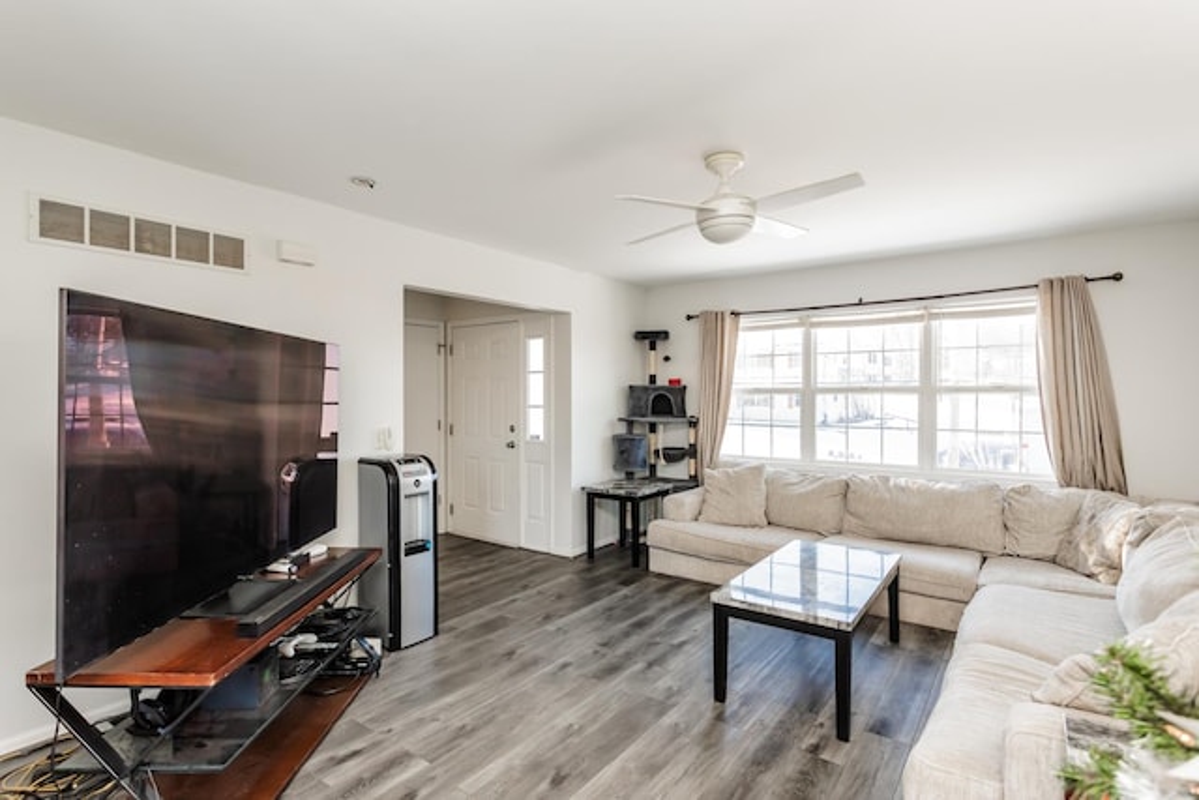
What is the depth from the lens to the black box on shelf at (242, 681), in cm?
208.8
